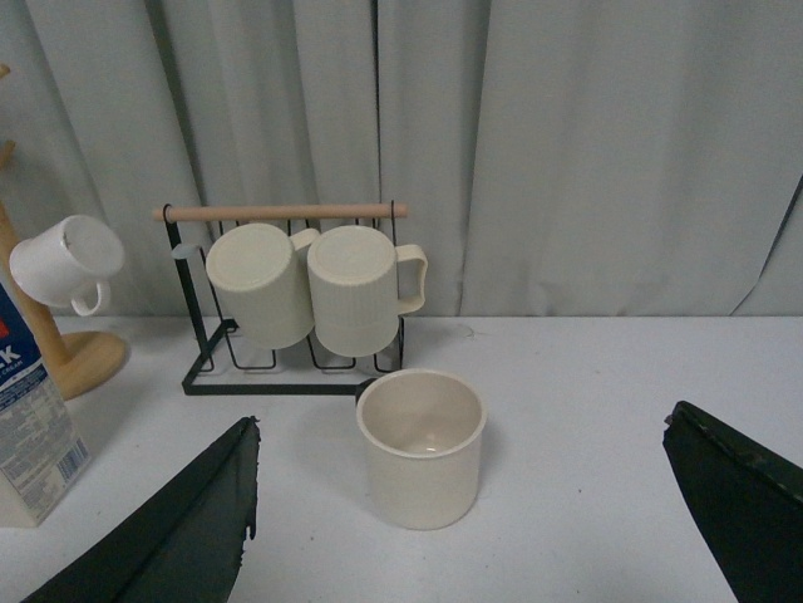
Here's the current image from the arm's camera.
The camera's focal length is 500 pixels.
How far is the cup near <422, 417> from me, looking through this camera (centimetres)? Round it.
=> Somewhere near 42 cm.
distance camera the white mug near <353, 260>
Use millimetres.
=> The depth is 417 mm.
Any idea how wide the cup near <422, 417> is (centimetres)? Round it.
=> I'd put it at 8 cm.
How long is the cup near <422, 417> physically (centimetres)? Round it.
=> Somewhere around 12 cm.
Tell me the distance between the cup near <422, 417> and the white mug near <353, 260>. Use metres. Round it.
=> It comes to 0.14 m.
